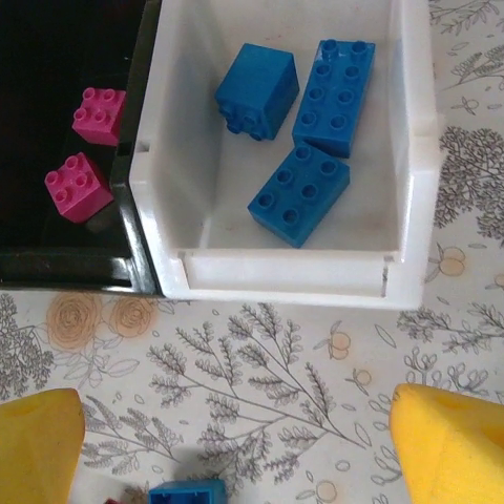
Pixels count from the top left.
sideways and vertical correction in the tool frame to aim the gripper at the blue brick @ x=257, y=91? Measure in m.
Right: 0.014 m, up: 0.056 m

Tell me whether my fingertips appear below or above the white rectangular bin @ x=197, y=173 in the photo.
Below

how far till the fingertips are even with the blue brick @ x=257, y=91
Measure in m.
Roughly 0.169 m

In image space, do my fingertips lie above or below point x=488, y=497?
Above

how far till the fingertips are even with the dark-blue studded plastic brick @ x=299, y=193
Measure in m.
Roughly 0.131 m

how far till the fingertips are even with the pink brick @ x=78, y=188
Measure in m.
Roughly 0.179 m

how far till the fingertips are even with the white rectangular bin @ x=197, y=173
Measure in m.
Roughly 0.150 m

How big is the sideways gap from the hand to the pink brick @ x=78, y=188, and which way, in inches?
Left: 3.8 in

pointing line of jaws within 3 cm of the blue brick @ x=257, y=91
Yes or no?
No

